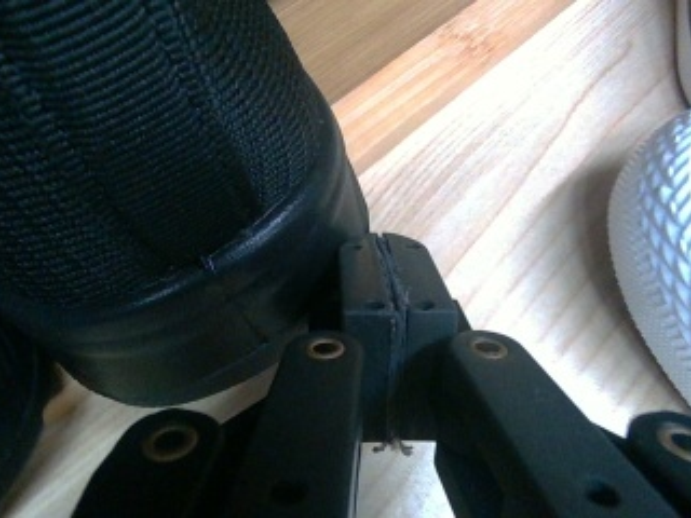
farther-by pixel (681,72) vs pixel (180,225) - 81 mm.
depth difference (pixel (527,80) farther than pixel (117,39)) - 102 mm.
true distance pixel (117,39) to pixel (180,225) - 30 mm.
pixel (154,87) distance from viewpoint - 65 mm.
